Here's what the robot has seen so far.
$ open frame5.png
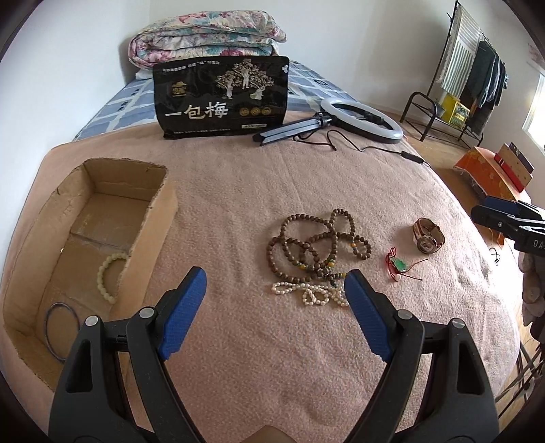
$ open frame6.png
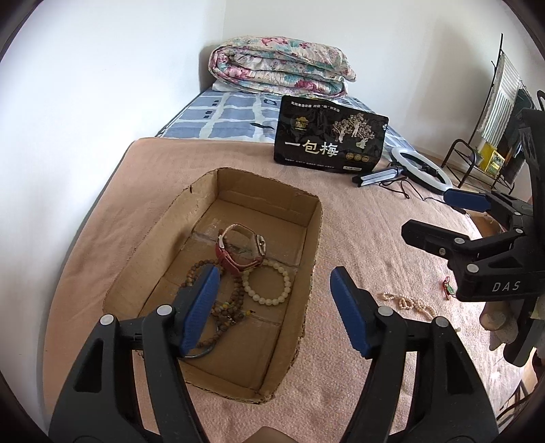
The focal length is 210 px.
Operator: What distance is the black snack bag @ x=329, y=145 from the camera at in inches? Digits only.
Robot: 16.0
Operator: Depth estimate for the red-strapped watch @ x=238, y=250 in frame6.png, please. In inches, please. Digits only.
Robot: 10.5
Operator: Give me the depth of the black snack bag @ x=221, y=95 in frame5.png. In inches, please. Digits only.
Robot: 12.3
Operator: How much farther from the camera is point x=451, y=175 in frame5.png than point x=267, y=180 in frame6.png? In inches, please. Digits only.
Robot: 33.1
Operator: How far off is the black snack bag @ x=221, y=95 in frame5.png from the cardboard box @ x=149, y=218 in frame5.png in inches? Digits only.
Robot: 10.0
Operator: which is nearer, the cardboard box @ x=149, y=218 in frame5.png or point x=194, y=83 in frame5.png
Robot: cardboard box @ x=149, y=218 in frame5.png
